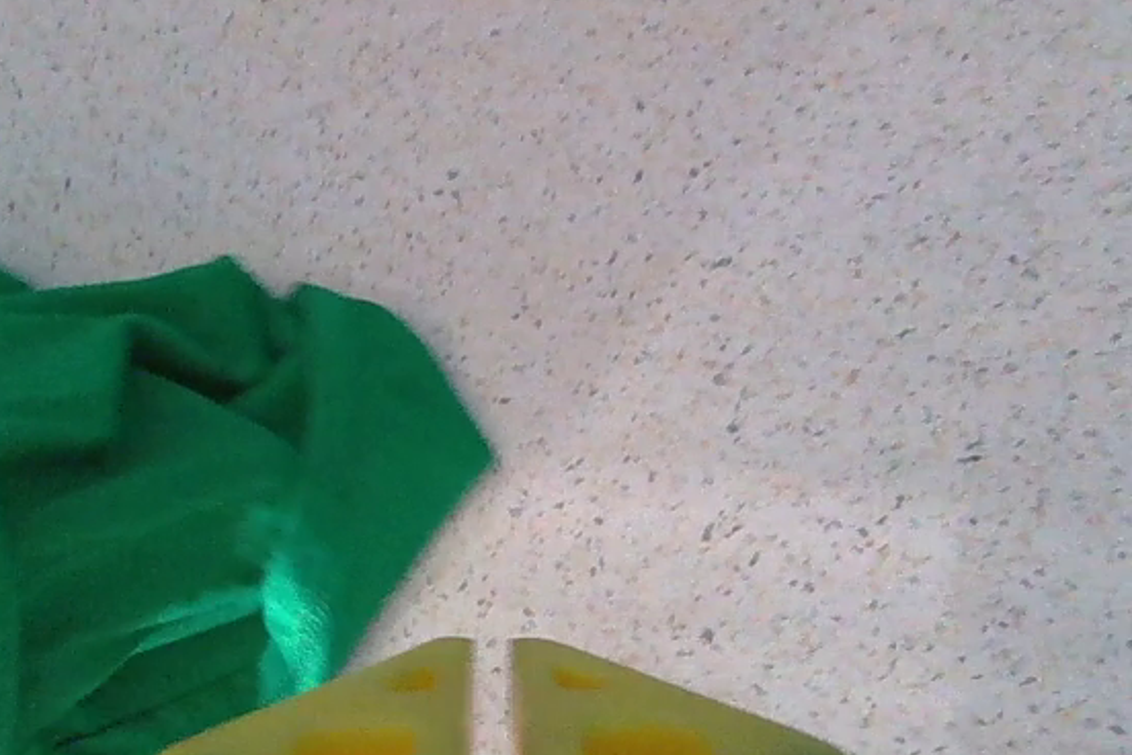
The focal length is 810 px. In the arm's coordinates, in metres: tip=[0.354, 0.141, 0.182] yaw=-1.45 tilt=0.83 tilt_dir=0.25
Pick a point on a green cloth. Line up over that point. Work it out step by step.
Green cloth: at (124, 509)
Spot straight below the gripper: (566, 682)
Gap right in the image: about -0.123 m
Gap up in the image: about 0.047 m
Image right, in the arm's axes = (cos(yaw), sin(yaw)) = (cos(-1.45), sin(-1.45)) = (0.121, -0.993)
Image up, in the arm's axes = (-sin(yaw), cos(yaw)) = (0.993, 0.121)
Move = gap right * image right + gap up * image up = -0.123 * (0.121, -0.993) + 0.047 * (0.993, 0.121) = (0.032, 0.128) m
Goal = tip + move = (0.354, 0.141) + (0.032, 0.128) = (0.386, 0.269) m
Length of the move = sqrt(0.032^2 + 0.128^2) = 0.132 m
Lined up already (within 0.02 m)? 0.132 >= 0.02, so no
